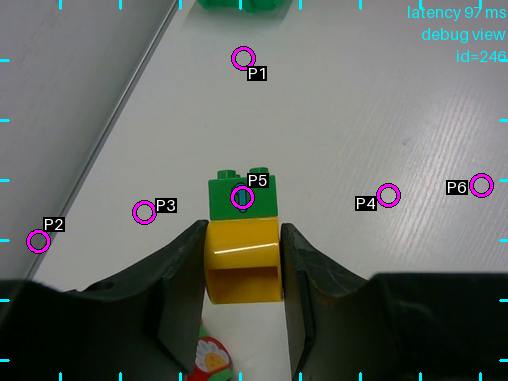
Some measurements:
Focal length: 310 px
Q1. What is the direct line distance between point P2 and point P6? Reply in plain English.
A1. The vector from point P2 to point P6 has a length of 24.9 inches.

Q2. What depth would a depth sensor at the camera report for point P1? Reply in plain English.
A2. The distance between the lens and point P1 is 16.9 inches.

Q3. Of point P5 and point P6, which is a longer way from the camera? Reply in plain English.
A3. Given point P5 and point P6, the farther one from the lens is point P6.

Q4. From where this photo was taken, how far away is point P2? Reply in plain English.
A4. The camera is separated from point P2 by 20.7 inches.

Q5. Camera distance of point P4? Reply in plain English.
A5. Point P4 is at a depth of 11.8 inches.

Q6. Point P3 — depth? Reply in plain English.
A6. From where the picture was taken, point P3 is about 17.0 inches away.

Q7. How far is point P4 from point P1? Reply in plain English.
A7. The distance of point P4 from point P1 is about 10.8 inches.

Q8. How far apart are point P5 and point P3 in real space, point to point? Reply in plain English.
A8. The actual distance between point P5 and point P3 is close to 12.7 inches.

